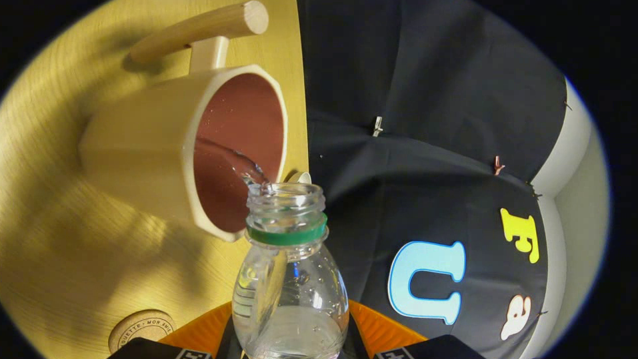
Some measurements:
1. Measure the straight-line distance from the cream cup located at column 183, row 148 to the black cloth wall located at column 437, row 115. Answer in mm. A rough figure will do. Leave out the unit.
1114
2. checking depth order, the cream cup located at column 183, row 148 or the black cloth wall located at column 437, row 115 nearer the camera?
cream cup
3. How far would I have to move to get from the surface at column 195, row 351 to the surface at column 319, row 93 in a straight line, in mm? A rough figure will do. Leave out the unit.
1116
